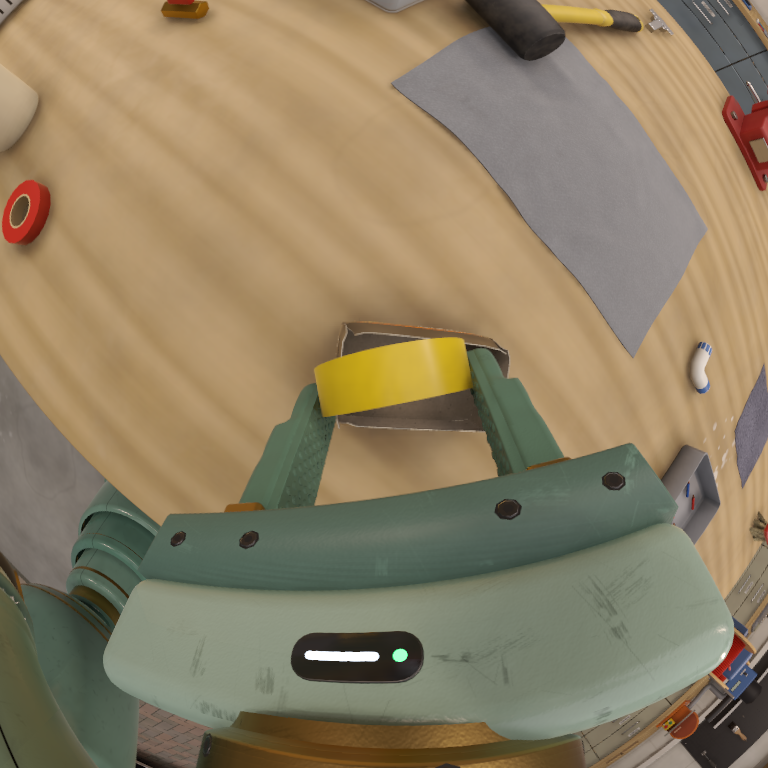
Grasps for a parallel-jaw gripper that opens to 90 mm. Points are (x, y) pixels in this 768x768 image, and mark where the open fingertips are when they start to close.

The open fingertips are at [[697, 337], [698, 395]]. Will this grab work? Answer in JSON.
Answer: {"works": true}

